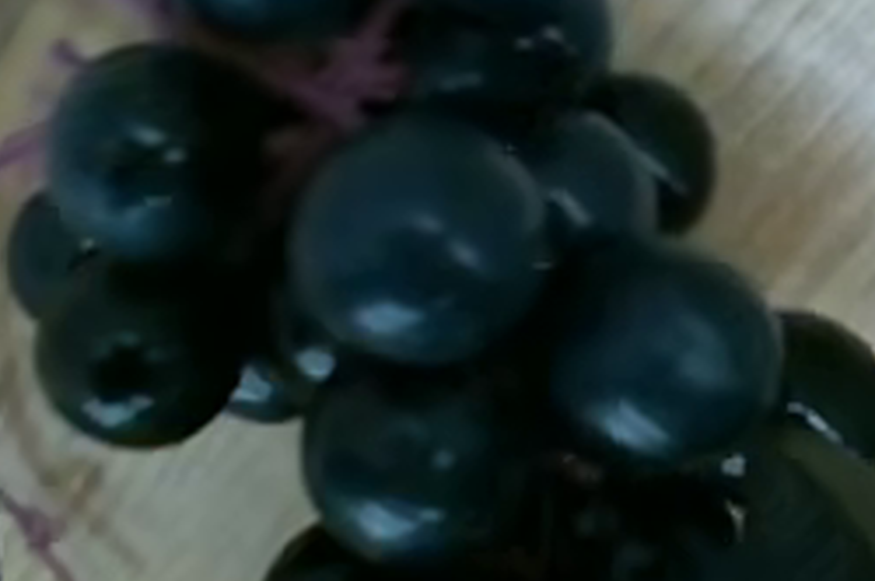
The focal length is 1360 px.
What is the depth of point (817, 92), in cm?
16.0
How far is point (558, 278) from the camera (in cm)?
12.2
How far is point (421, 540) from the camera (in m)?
0.118
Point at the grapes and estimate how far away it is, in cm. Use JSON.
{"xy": [442, 309], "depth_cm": 11.1}
